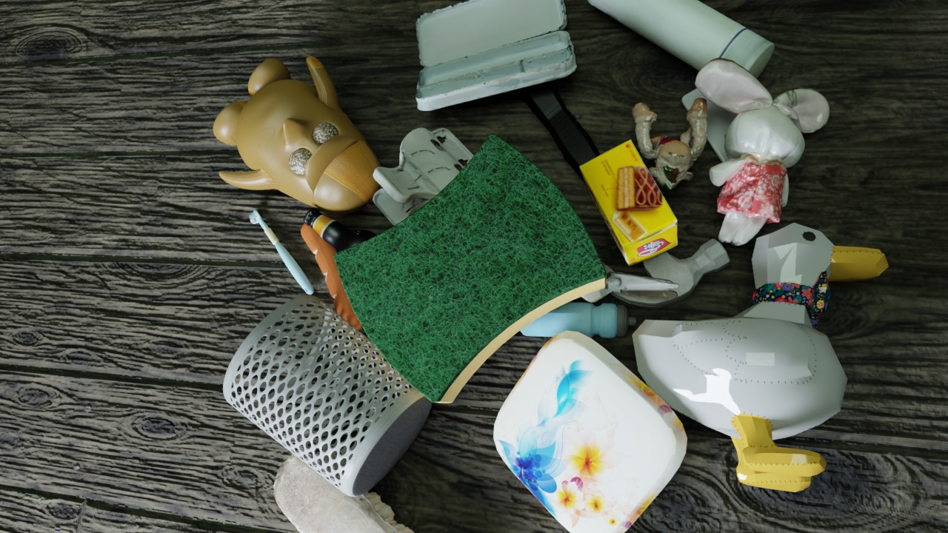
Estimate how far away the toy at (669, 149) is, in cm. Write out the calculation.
Endpoints: (702, 98), (668, 189)
Actual size ≈ 11.1 cm
Apparent size = √((702 − 668)² + (189 − 98)²) = 97 px
Focal length ≈ 680 px
Distance from the camera = focal length × actual size ÷ apparent size = 680 × 11.1 ÷ 97 = 77.8 cm
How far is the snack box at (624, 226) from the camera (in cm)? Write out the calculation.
Endpoints: (605, 152), (658, 254)
Actual size ≈ 12.4 cm
Apparent size = √((658 − 605)² + (254 − 152)²) = 115 px
Distance from the camera = focal length × actual size ÷ apparent size = 680 × 12.4 ÷ 115 = 73.3 cm
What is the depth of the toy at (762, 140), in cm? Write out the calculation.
Endpoints: (733, 62), (735, 245)
Actual size ≈ 19.9 cm
Apparent size = √((735 − 733)² + (245 − 62)²) = 183 px
Distance from the camera = focal length × actual size ÷ apparent size = 680 × 19.9 ÷ 183 = 73.9 cm
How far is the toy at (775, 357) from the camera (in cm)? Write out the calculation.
Endpoints: (817, 230), (739, 482)
Actual size ≈ 26.4 cm
Apparent size = √((817 − 739)² + (482 − 230)²) = 264 px
Distance from the camera = focal length × actual size ÷ apparent size = 680 × 26.4 ÷ 264 = 68.0 cm
